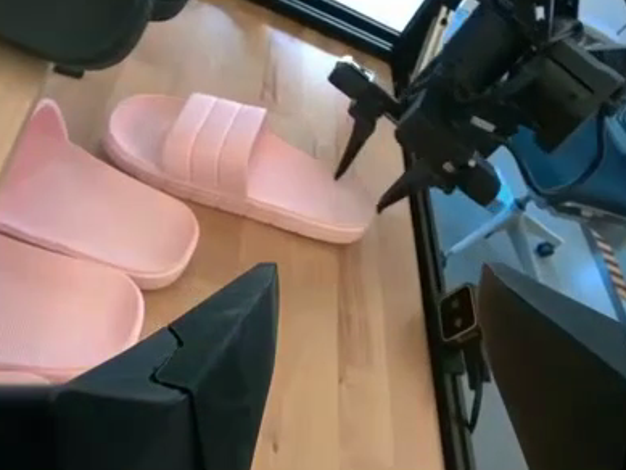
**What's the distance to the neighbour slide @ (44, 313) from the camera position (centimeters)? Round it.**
32 cm

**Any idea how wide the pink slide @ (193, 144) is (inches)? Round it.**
4 in

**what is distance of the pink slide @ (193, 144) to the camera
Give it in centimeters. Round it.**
43 cm

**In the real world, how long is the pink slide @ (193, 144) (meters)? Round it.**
0.26 m

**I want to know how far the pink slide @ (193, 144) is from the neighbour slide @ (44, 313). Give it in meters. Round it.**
0.17 m

